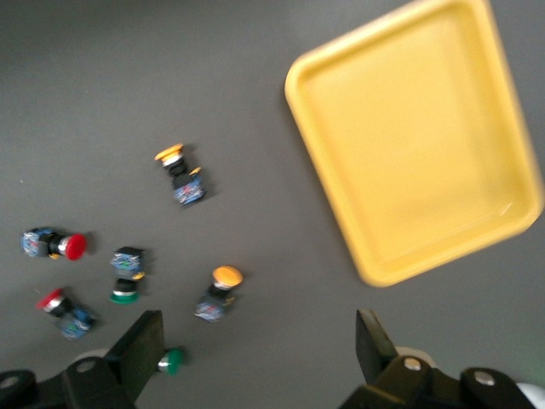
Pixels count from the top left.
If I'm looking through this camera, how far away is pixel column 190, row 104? About 45.3 cm.
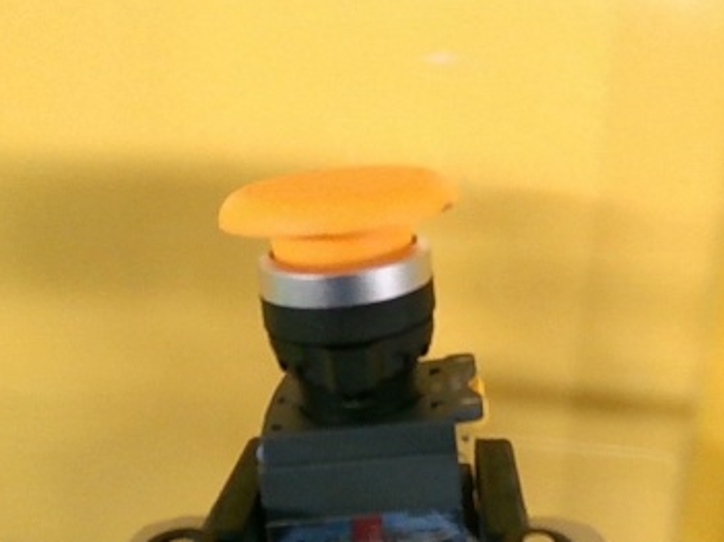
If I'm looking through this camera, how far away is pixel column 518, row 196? About 18.4 cm.
